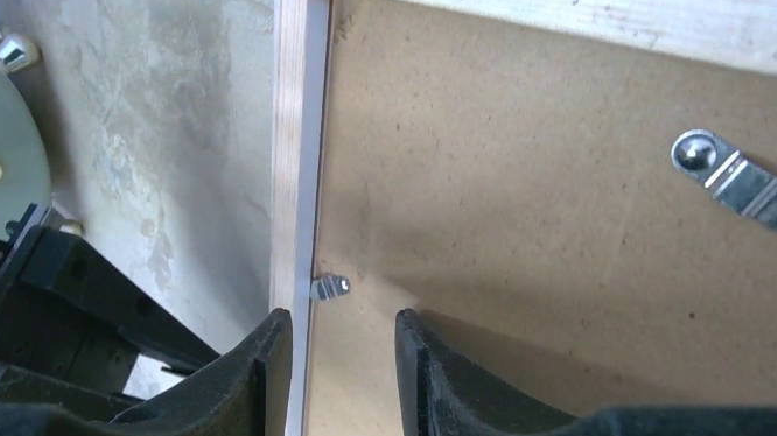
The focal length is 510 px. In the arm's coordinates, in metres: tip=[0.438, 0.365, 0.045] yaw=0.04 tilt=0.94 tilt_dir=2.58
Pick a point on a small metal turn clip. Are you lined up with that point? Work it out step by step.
Small metal turn clip: pixel (767, 198)
Where the gripper would land, going straight down: (390, 297)
Gap right in the picture ≈ 0.085 m
Gap up in the picture ≈ 0.052 m
Picture right, in the arm's axes = (cos(yaw), sin(yaw)) = (cos(0.04), sin(0.04)) = (0.999, 0.040)
Picture up, in the arm's axes = (-sin(yaw), cos(yaw)) = (-0.040, 0.999)
Move = gap right × picture right + gap up × picture up = 0.085 × (0.999, 0.040) + 0.052 × (-0.040, 0.999) = (0.083, 0.055) m
Goal = tip + move = (0.438, 0.365) + (0.083, 0.055) = (0.521, 0.420) m
Length of the move = √(0.083² + 0.055²) = 0.100 m
Lined up (within 0.02 m)? 0.100 ≥ 0.02, so no
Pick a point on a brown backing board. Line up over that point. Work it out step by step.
Brown backing board: pixel (516, 219)
Where the gripper would land, going straight down: (390, 297)
Gap right in the picture ≈ 0.039 m
Gap up in the picture ≈ 0.035 m
Picture right, in the arm's axes = (cos(yaw), sin(yaw)) = (cos(0.04), sin(0.04)) = (0.999, 0.040)
Picture up, in the arm's axes = (-sin(yaw), cos(yaw)) = (-0.040, 0.999)
Move = gap right × picture right + gap up × picture up = 0.039 × (0.999, 0.040) + 0.035 × (-0.040, 0.999) = (0.038, 0.037) m
Goal = tip + move = (0.438, 0.365) + (0.038, 0.037) = (0.476, 0.402) m
Length of the move = √(0.038² + 0.037²) = 0.053 m
Lined up already (within 0.02 m)? 0.053 ≥ 0.02, so no
